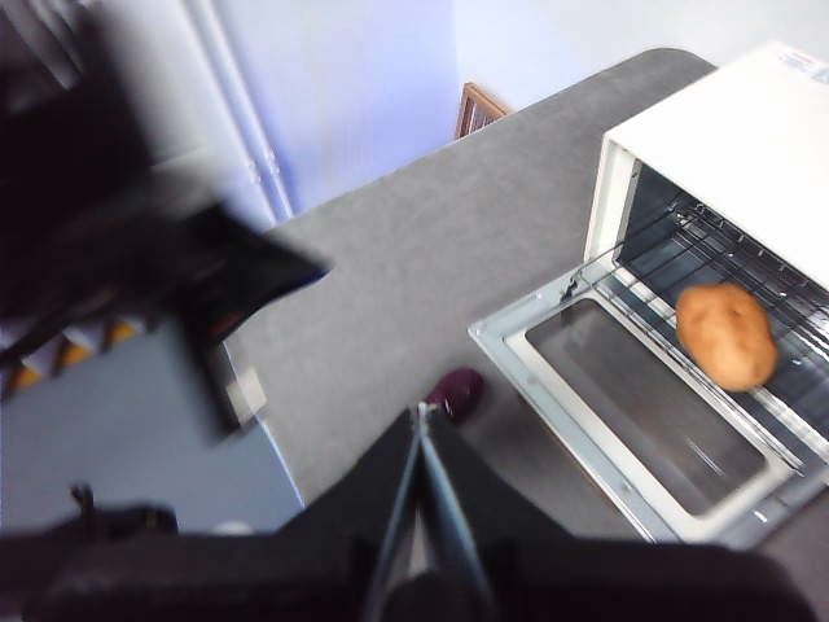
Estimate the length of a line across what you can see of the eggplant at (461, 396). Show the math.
Actual span: about 4.4 cm
Endpoints: (441, 379), (476, 408)
Span in the image = sqrt((476 - 441)^2 + (408 - 379)^2) = 45 px
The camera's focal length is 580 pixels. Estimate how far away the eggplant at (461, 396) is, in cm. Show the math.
Depth = focal length * actual span / span in the image = 580 * 4.4 / 45 = 56.7 cm
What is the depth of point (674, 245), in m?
0.609
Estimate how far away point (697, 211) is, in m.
0.619
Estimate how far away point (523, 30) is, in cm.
117.2
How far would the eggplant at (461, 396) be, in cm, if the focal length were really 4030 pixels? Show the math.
Depth = focal length * actual span / span in the image = 4030 * 4.4 / 45 = 394.0 cm
